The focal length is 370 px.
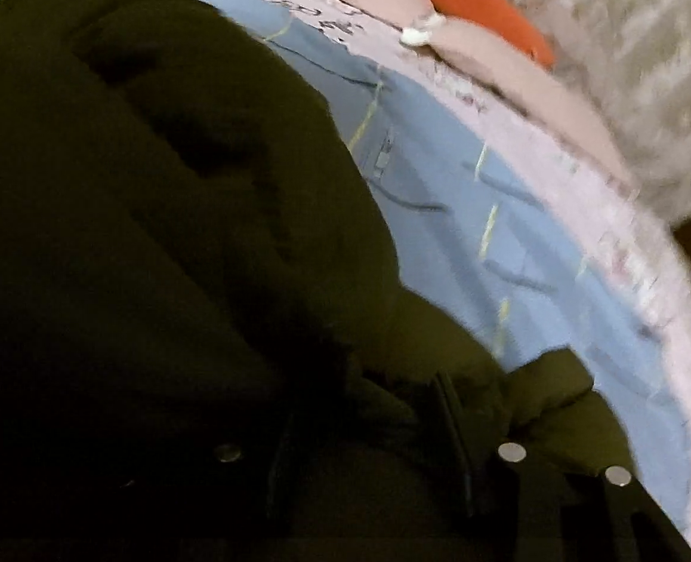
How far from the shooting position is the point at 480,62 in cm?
63.2

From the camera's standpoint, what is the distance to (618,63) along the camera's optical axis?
2.510 feet

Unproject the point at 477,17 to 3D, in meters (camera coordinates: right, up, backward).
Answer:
(0.341, 0.722, -0.760)

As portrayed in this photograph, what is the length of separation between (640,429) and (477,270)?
270 millimetres

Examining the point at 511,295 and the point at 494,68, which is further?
the point at 494,68

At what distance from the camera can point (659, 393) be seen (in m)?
0.33

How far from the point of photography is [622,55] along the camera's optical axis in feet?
2.44

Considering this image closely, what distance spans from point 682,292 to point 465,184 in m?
0.89

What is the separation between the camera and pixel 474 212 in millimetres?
330

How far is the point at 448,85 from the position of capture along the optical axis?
581 millimetres

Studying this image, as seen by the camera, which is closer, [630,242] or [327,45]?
[327,45]

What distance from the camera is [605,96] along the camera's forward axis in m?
0.86

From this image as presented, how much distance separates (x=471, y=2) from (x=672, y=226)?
1.13 meters

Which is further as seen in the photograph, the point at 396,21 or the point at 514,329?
the point at 396,21

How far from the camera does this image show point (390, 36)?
626 mm

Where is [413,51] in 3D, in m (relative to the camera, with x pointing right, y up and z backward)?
(0.128, 0.460, -0.621)

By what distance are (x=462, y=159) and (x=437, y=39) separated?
43.8 cm

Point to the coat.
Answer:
[137, 202]
